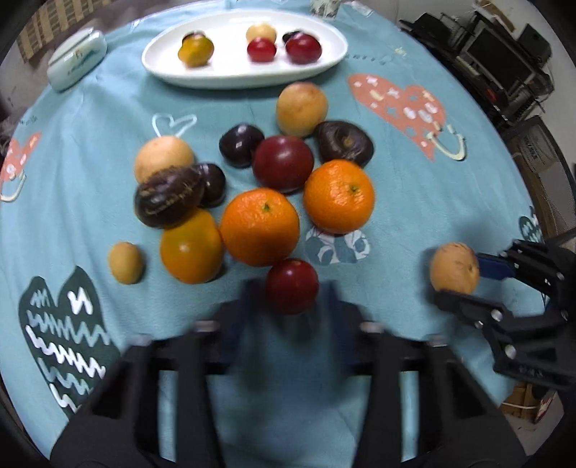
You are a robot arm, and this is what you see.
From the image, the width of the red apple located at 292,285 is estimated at 2.8 cm.
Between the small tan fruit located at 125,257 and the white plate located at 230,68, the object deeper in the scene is the white plate.
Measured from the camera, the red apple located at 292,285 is 10.7 cm away.
